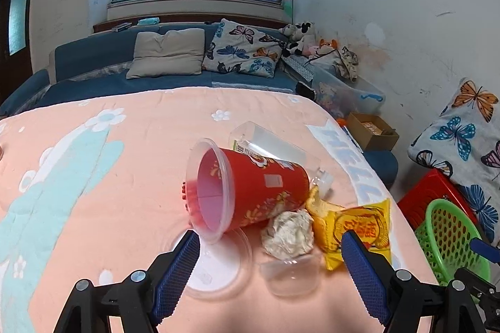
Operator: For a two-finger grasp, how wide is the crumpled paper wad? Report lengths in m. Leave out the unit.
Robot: 0.055
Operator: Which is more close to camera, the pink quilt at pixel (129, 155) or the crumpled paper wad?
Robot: crumpled paper wad
